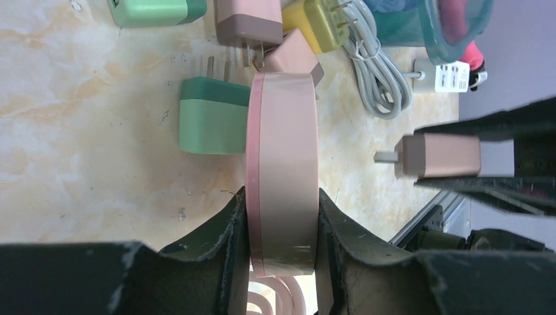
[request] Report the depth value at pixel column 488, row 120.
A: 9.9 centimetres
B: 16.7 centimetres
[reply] B
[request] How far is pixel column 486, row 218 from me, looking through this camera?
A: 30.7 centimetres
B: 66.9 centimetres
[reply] B
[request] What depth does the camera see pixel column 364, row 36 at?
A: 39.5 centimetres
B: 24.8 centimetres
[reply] B
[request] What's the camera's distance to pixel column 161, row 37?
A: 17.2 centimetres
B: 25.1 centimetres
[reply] A
